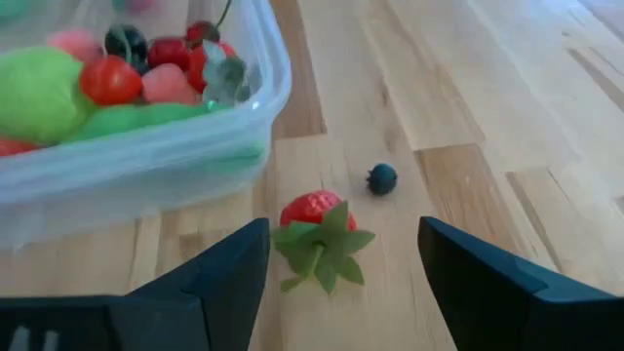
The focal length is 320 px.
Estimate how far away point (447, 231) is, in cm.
9.1
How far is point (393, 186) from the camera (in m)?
0.155
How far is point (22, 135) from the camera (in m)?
0.144
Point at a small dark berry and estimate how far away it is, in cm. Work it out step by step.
Pixel: (382, 175)
Edges: (370, 189), (393, 169)
Size in the image = sqrt((393 - 370)^2 + (189 - 169)^2) = 30 px
Real size ≈ 1.5 cm
Depth = focal length * real size / size in the image = 320 * 1.5 / 30 = 16.0 cm
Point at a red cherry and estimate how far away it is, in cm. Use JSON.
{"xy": [111, 84], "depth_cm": 14.8}
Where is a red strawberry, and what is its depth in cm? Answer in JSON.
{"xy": [306, 210], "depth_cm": 12.3}
